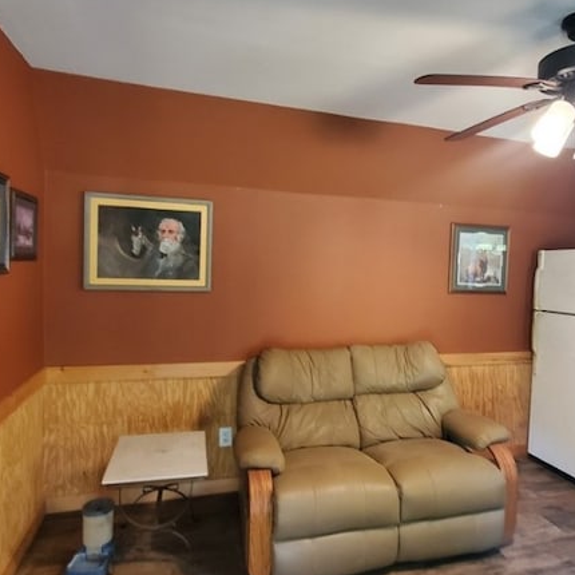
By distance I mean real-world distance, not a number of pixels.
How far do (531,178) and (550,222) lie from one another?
0.52 m

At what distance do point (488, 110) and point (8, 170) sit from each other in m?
2.49

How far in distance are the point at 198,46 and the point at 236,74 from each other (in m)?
0.28

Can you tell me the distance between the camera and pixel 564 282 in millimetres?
3213

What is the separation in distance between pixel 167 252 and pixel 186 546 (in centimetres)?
167

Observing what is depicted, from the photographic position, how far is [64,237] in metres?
2.86

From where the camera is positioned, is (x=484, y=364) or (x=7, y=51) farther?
(x=484, y=364)

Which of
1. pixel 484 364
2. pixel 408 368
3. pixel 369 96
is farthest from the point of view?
pixel 484 364

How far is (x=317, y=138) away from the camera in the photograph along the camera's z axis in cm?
284

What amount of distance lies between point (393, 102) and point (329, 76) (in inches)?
18.2

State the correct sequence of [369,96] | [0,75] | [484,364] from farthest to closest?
1. [484,364]
2. [369,96]
3. [0,75]

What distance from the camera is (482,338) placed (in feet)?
11.6

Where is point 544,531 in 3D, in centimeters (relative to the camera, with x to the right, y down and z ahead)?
(152, 143, 258)

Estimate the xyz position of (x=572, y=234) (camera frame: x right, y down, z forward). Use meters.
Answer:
(2.40, -0.44, 3.66)

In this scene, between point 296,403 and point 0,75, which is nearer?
point 0,75

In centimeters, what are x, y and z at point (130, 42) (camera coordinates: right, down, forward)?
(-67, -106, 207)

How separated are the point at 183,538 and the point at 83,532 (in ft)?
1.63

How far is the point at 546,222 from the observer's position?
141 inches

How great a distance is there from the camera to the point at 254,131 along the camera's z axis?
276cm

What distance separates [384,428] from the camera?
282 centimetres

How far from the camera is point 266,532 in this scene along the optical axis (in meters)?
2.13

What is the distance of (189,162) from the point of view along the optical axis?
286cm
